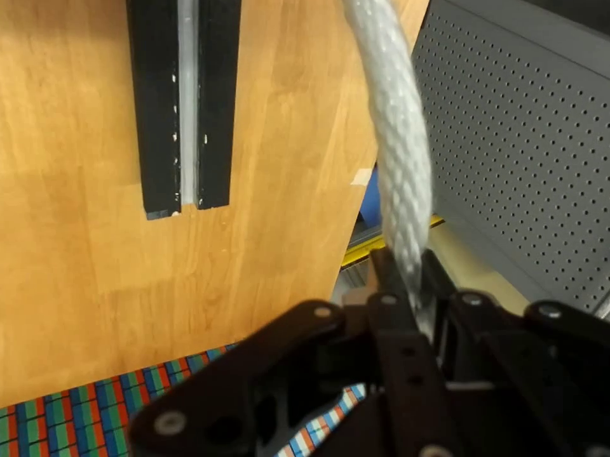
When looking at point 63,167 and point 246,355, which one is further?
point 63,167

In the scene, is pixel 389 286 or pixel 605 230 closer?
pixel 389 286

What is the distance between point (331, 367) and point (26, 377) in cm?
49.9

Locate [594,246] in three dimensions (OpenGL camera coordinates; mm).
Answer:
(524, -33, -825)

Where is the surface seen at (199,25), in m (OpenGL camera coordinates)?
(-0.066, 0.127, -0.296)

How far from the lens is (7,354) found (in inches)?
18.47

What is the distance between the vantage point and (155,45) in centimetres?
29.1

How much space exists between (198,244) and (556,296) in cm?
75.7

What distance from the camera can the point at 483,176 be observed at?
3.449 feet

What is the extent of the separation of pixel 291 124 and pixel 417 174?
1.050 ft

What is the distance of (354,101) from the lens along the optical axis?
465mm

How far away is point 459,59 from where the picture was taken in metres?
1.067

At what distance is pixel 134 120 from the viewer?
0.376m

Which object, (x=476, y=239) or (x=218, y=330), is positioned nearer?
(x=218, y=330)

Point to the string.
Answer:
[398, 126]

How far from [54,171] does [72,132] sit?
1.44 inches

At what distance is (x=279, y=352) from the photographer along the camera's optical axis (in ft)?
0.337

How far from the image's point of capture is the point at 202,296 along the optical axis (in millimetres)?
546
